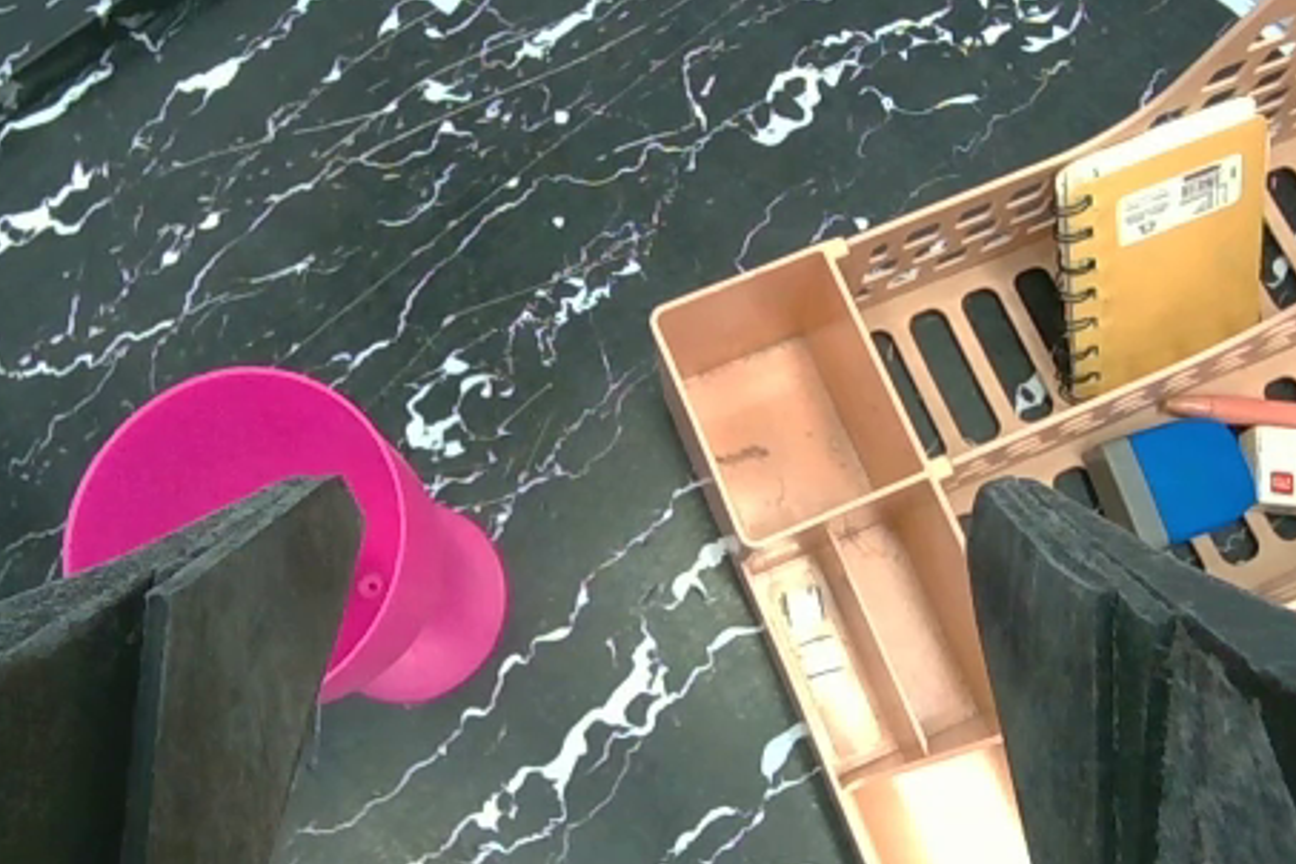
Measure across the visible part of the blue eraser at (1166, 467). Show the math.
True size ≈ 3.9 cm
Edge pixels: (1153, 431), (1192, 533)
Apparent size = √((1192 − 1153)² + (533 − 431)²) = 109 px
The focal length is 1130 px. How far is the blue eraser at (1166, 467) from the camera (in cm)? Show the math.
Distance = focal length × true size ÷ apparent size = 1130 × 3.9 ÷ 109 = 40.4 cm
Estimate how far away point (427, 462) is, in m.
0.44
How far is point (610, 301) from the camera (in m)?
0.46
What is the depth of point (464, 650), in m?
0.41
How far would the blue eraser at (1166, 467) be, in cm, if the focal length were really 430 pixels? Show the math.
Distance = focal length × true size ÷ apparent size = 430 × 3.9 ÷ 109 = 15.4 cm
